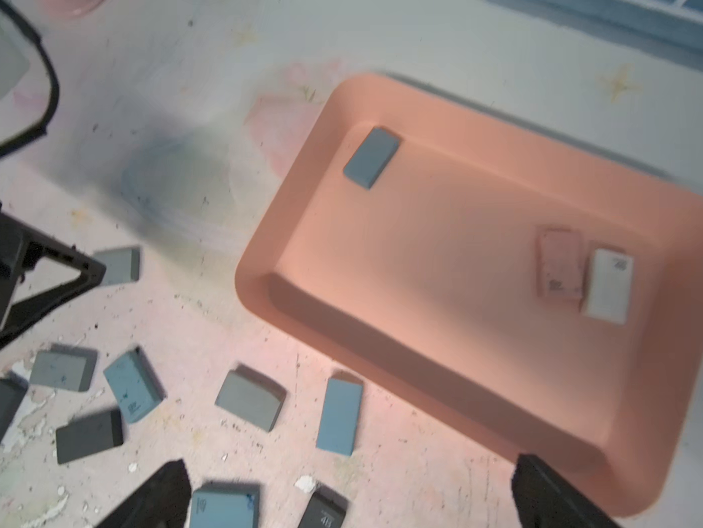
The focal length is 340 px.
Turning the picture a quarter turn counterclockwise, is the white eraser at 610,267 then above or below the grey eraser at 122,260? Answer: above
If the two objects switched spots, which would shift left in the camera's view, the grey-blue eraser at 369,160 or the white eraser at 610,267? Answer: the white eraser
If I tell a helper to swap the grey eraser at 122,260 with the grey-blue eraser at 369,160, in which direction would they carry the grey eraser at 122,260 across the image, left or right? Answer: right
If this photo were printed on thin paper and viewed from the back against a light, which side would the pink eraser at 560,244 be on, right or left? Answer: left
